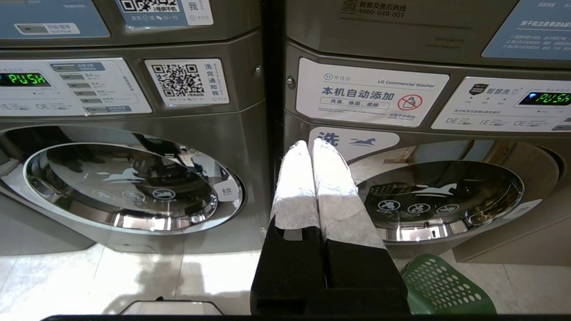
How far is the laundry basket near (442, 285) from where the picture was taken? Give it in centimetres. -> 96.1 centimetres
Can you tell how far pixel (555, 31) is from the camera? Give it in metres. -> 0.302 metres
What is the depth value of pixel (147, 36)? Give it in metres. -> 0.340 metres
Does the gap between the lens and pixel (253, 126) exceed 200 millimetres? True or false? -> true
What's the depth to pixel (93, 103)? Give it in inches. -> 16.6 inches
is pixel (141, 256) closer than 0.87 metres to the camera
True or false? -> false
